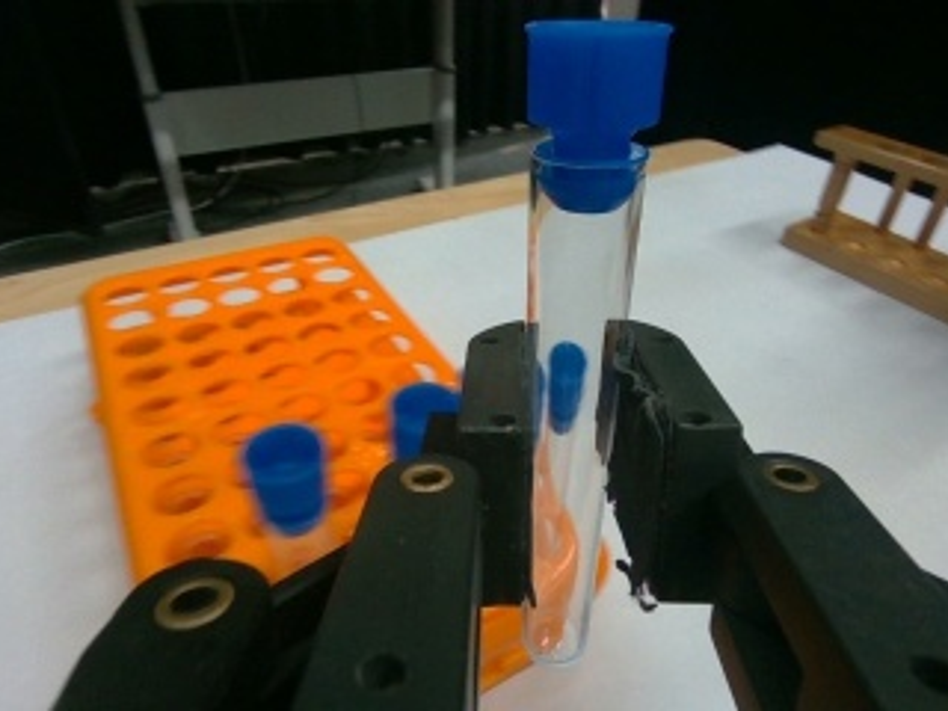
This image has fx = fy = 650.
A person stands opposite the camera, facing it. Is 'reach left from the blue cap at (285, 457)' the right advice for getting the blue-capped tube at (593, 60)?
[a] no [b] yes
b

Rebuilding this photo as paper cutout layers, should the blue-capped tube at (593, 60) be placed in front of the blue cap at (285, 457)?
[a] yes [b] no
a

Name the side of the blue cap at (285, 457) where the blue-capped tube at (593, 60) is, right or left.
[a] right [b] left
a

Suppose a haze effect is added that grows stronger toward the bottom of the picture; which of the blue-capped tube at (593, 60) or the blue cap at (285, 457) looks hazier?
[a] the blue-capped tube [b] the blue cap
b

